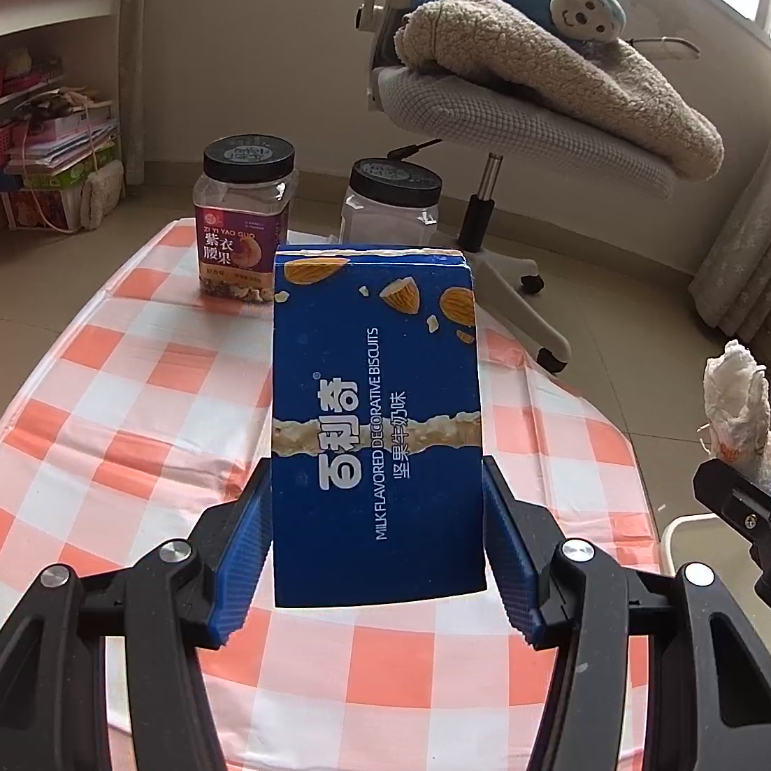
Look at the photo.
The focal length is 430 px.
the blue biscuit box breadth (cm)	5.3
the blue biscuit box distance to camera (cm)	10.6
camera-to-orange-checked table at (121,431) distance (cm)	32.1
